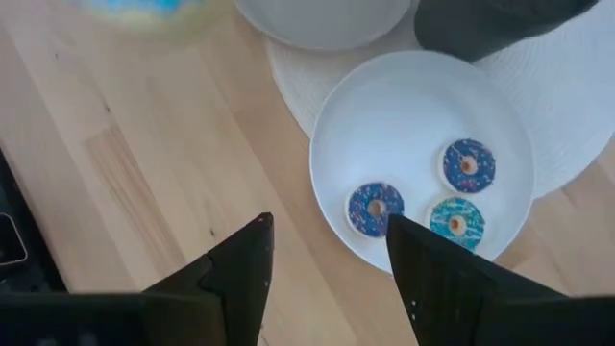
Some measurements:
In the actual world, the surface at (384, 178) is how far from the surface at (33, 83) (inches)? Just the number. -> 12.9
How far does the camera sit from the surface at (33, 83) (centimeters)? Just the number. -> 27.8
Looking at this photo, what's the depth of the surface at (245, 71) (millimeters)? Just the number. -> 289
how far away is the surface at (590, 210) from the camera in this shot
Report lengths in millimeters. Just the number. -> 288
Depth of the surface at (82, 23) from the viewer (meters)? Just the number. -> 0.287
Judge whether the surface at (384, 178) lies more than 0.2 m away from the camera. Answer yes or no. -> yes
